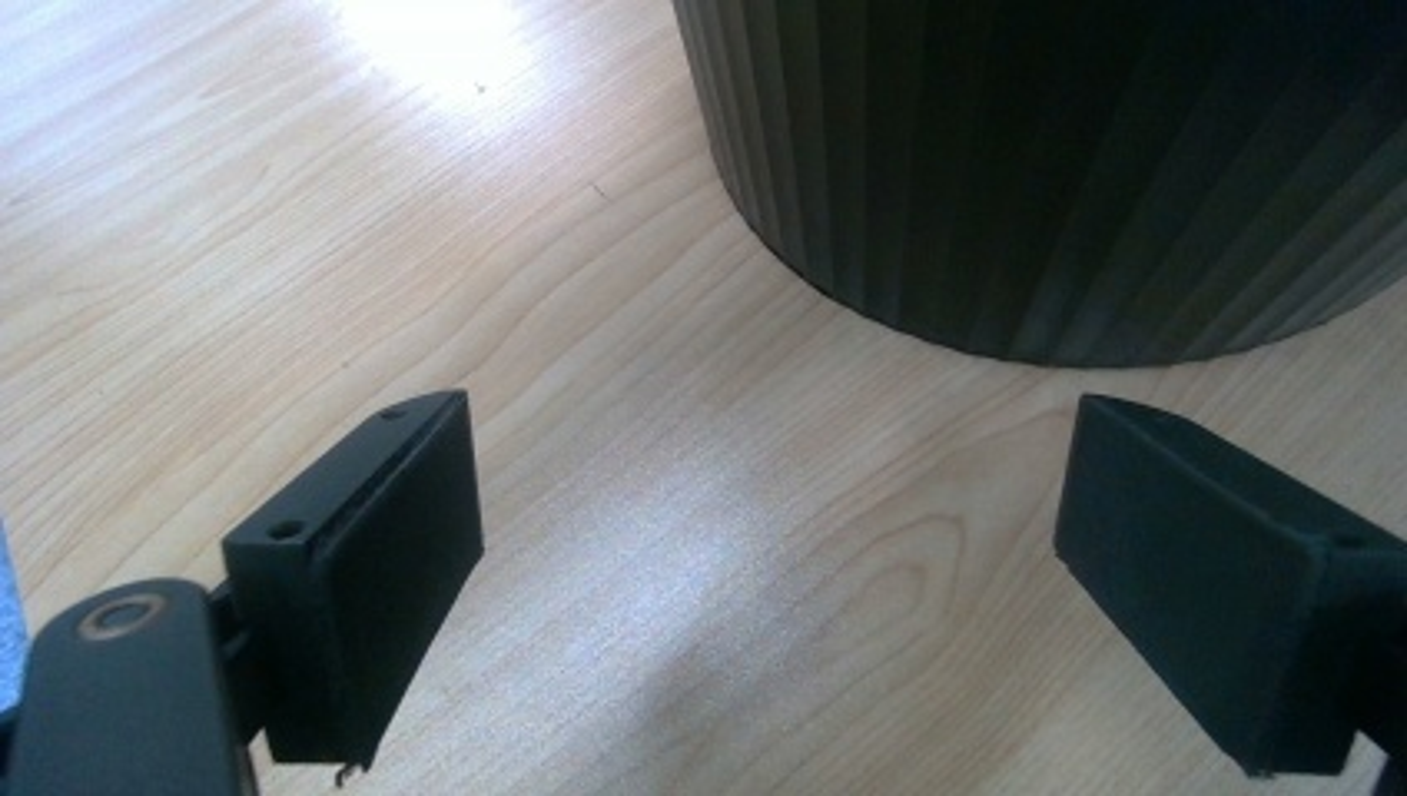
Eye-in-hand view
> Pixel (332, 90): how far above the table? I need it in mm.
0
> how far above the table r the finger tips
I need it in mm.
49
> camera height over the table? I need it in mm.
152
